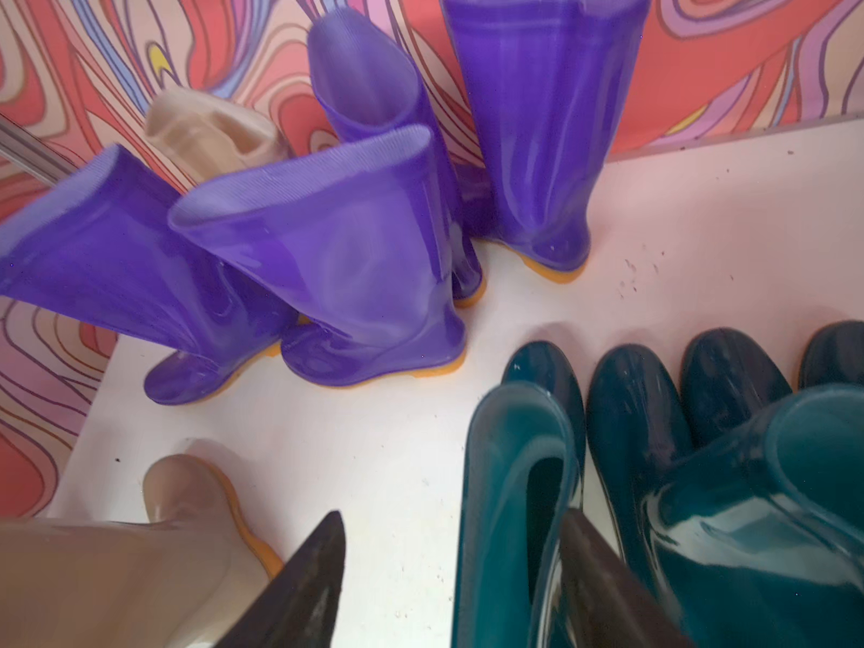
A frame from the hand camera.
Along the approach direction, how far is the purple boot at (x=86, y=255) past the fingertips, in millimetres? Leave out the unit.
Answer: 235
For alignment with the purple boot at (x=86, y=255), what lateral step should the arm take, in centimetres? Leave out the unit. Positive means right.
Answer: -31.6
